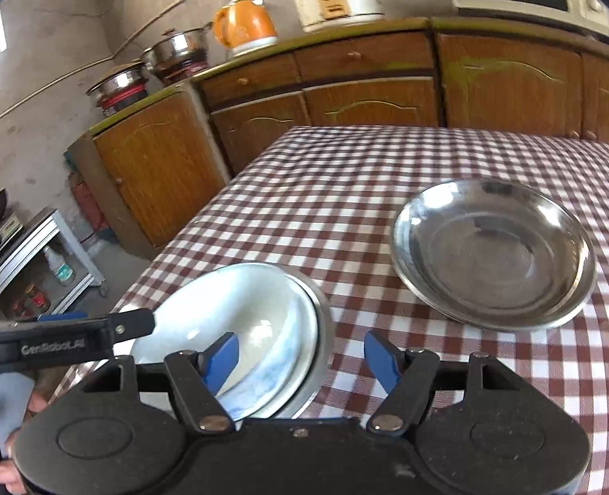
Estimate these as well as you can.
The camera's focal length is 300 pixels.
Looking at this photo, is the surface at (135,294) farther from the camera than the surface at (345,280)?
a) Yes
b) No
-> a
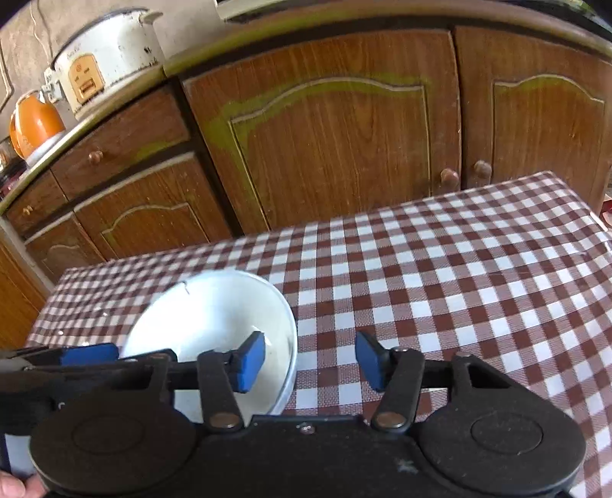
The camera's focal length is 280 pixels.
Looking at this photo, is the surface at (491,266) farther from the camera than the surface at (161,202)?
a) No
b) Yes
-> a
